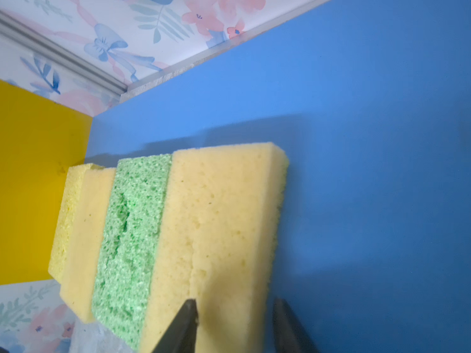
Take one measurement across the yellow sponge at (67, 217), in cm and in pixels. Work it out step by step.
Real size ≈ 13.3 cm
Edge pixels: (48, 271), (87, 163)
Apparent size = √((87 − 48)² + (271 − 163)²) = 115 px
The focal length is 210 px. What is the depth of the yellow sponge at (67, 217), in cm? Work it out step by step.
Depth = focal length × real size / apparent size = 210 × 13.3 / 115 = 24.3 cm
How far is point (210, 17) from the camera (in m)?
0.358
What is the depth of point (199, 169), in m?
0.114
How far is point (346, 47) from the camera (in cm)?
9.8
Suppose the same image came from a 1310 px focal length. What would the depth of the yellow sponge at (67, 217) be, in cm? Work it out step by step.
Depth = focal length × real size / apparent size = 1310 × 13.3 / 115 = 151.5 cm
